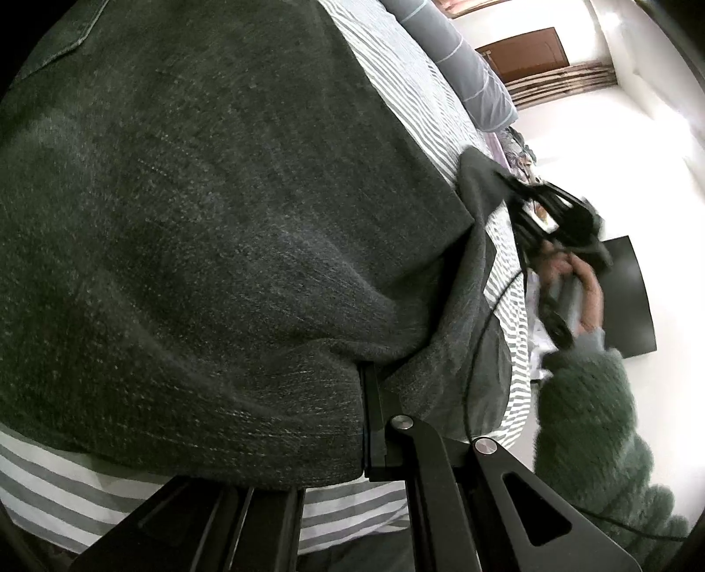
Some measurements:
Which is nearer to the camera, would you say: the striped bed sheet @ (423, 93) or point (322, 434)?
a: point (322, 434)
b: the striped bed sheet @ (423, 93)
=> a
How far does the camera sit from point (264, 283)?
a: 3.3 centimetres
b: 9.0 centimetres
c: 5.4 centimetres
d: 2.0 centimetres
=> b
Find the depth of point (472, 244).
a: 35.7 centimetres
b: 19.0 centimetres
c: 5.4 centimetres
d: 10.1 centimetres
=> b
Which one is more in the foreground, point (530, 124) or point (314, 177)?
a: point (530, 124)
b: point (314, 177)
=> b
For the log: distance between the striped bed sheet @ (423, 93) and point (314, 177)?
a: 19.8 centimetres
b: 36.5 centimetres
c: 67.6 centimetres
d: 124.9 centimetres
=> b
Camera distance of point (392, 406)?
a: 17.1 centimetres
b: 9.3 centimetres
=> b
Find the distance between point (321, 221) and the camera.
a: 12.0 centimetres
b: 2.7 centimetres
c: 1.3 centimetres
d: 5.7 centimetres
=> a
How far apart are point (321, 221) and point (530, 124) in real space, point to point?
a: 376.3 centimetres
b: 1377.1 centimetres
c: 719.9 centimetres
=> a
